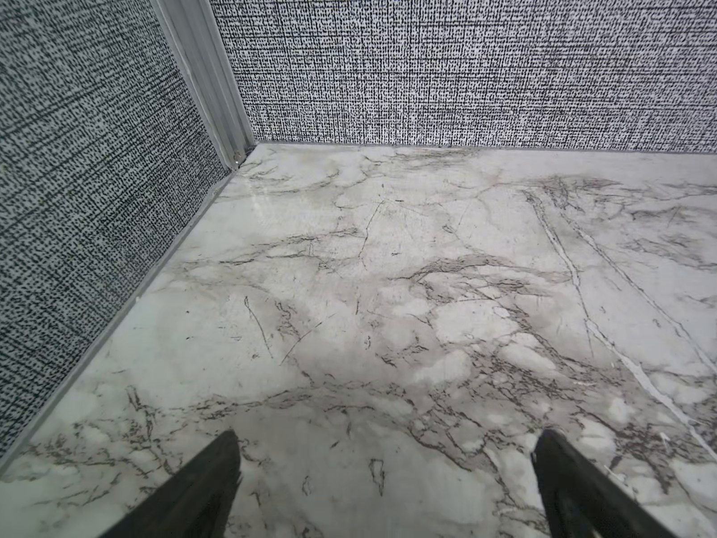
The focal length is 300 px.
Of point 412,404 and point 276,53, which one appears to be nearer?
point 412,404

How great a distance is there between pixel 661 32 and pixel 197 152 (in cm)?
54.1

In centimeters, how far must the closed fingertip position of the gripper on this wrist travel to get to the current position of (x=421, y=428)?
9.2

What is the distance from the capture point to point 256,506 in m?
0.159

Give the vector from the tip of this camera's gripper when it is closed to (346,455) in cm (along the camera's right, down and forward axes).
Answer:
(-1.4, 4.6, 7.6)

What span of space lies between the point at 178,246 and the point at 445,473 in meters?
0.292

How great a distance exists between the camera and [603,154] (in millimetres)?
345

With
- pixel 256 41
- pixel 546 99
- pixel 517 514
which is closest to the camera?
pixel 517 514

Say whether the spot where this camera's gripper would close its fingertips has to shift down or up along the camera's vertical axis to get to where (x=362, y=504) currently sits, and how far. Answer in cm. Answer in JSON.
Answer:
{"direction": "down", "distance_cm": 6.1}

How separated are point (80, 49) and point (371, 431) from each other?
0.375 metres

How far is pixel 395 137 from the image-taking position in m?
0.423

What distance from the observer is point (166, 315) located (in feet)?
0.817

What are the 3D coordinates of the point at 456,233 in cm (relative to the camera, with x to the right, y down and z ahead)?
(9.4, -3.1, 27.6)

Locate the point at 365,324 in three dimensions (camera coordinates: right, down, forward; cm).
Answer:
(0.7, 3.9, 22.2)

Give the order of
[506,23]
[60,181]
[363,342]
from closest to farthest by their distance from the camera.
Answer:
[363,342] → [60,181] → [506,23]

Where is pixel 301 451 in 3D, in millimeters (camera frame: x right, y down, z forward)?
(-32, 98, 173)

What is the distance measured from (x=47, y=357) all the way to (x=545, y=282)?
397 mm

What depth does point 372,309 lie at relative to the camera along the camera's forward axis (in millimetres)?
231

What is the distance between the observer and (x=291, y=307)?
9.47 inches

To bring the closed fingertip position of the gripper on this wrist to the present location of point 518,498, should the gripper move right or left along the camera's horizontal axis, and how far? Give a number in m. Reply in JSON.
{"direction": "right", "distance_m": 0.075}

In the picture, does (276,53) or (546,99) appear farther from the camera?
(276,53)

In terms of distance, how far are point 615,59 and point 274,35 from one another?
391mm

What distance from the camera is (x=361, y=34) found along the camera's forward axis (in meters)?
0.357

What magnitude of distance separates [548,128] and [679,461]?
0.358 m

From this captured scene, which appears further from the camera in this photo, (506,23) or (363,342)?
(506,23)

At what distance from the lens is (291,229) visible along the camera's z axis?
0.304 meters

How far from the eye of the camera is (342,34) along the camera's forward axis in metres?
0.361
